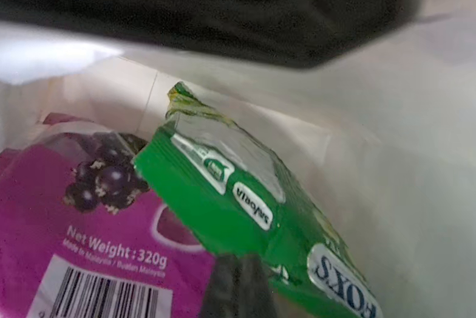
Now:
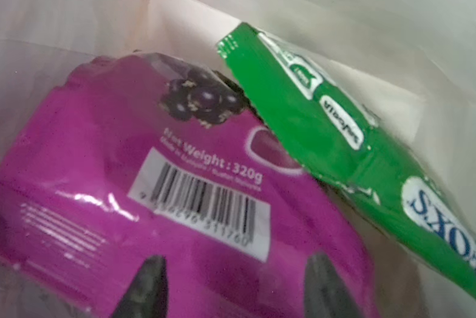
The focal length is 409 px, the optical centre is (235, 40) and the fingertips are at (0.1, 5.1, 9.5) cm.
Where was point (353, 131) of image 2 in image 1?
[263, 212]
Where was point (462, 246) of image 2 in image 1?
[358, 300]
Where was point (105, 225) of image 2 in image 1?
out of view
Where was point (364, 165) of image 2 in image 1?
[274, 243]
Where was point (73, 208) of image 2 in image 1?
out of view
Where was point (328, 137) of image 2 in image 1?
[239, 224]
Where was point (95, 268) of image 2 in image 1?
out of view
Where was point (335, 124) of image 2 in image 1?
[246, 210]
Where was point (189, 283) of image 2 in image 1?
out of view
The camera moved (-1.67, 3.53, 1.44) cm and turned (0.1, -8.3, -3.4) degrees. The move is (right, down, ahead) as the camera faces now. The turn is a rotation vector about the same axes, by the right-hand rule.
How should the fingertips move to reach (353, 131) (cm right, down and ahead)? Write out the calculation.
In image 1: (263, 212)
Lens distortion: small, but non-square pixels can throw off triangulation
Depth by eye ≈ 15.1 cm
Right of the camera ≈ 4.3 cm
Down from the camera ≈ 3.1 cm
Offset = (right, down, depth) - fingertips = (4.3, 3.1, 15.1) - (0.1, 5.1, 9.5) = (4.2, -2.0, 5.6) cm
Would the fingertips close on that exact spot? no
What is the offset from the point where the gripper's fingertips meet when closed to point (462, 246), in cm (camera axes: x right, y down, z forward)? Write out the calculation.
In image 1: (358, 300)
Lens distortion: small, but non-square pixels can throw off triangulation
Depth by eye ≈ 14.6 cm
Right of the camera ≈ 8.1 cm
Down from the camera ≈ 6.8 cm
Offset = (right, down, depth) - fingertips = (8.1, 6.8, 14.6) - (0.1, 5.1, 9.5) = (8.0, 1.7, 5.1) cm
Would the fingertips close on that exact spot? no
